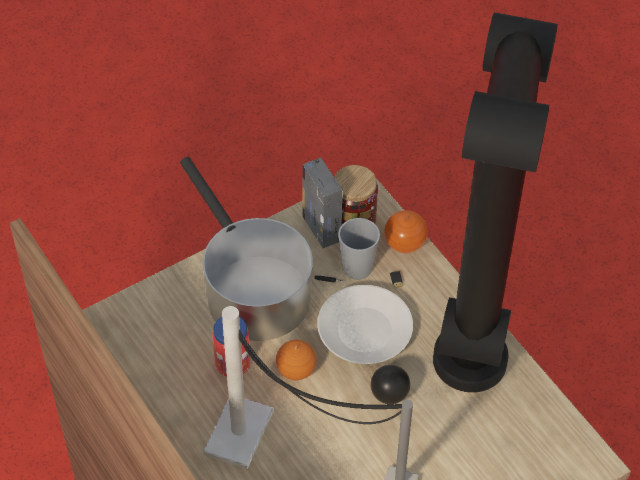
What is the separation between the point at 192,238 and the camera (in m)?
4.039

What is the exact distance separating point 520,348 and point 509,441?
0.198 m

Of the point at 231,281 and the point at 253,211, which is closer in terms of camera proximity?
the point at 231,281

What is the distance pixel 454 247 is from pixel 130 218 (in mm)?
878

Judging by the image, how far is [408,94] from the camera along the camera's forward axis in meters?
4.363

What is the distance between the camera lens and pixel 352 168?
9.410ft

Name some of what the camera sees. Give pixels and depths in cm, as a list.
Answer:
- plate (365, 324): 278.8 cm
- jar (358, 193): 283.1 cm

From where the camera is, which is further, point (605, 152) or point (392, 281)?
point (605, 152)

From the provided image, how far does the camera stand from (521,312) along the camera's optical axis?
3899 millimetres

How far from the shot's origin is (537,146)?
2.178m

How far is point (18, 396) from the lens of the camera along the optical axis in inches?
147.06

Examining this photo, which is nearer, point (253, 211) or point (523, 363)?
point (523, 363)

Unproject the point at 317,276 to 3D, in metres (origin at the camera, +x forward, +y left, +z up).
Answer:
(2.848, 0.005, -0.069)

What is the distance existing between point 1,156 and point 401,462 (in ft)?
6.819

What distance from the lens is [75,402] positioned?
9.098 feet

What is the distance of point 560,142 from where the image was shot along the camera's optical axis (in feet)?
13.960

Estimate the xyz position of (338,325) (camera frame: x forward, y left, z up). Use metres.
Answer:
(2.786, -0.034, -0.158)

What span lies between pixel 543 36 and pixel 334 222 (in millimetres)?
558
